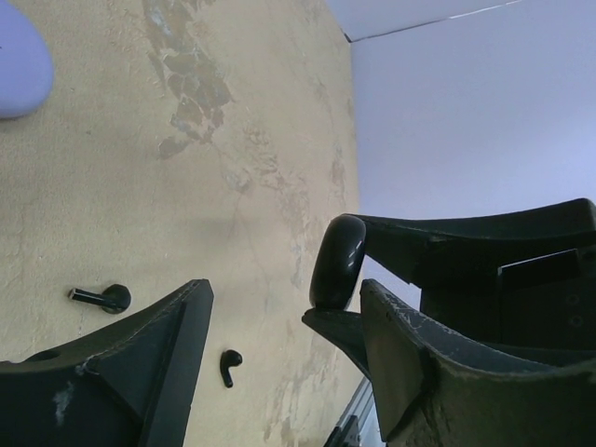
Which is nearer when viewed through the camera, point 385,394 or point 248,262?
point 385,394

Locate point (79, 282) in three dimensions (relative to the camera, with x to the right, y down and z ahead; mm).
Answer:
(-117, 29, 189)

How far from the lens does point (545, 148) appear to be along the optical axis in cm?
68.2

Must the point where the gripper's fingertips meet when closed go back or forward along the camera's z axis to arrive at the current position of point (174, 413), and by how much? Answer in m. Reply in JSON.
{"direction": "back", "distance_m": 0.043}

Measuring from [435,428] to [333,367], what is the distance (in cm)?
53.4

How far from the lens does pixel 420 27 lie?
2.523 ft

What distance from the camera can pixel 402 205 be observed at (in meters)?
0.778

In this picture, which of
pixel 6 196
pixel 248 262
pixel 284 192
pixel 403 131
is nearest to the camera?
pixel 6 196

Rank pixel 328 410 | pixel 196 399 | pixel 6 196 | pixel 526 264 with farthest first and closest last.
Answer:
pixel 328 410 > pixel 196 399 > pixel 526 264 > pixel 6 196

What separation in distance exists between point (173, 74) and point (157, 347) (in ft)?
0.753

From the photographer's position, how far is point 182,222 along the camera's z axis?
265 mm

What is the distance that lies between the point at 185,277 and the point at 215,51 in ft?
0.643

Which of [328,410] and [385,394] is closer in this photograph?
[385,394]

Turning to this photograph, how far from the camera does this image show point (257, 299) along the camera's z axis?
1.181ft

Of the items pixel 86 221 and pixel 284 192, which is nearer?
pixel 86 221

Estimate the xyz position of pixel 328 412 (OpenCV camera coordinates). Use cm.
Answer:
(3.8, 27.6, 53.6)

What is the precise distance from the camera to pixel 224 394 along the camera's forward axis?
0.992ft

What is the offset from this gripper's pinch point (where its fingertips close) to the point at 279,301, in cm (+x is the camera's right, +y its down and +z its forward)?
(-1.8, 5.9, 25.9)

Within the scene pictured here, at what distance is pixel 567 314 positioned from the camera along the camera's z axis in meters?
0.155

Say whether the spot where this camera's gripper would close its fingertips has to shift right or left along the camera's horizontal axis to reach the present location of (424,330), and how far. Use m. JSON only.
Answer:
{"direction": "right", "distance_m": 0.039}

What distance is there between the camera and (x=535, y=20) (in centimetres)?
68.9

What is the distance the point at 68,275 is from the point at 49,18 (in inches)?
5.14

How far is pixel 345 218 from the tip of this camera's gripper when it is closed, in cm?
4.6

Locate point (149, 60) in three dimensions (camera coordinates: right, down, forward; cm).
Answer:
(-10.3, -11.2, 24.2)

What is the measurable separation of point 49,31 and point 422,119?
709 millimetres

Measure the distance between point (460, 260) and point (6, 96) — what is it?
0.723ft

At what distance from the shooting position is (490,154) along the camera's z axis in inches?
28.19
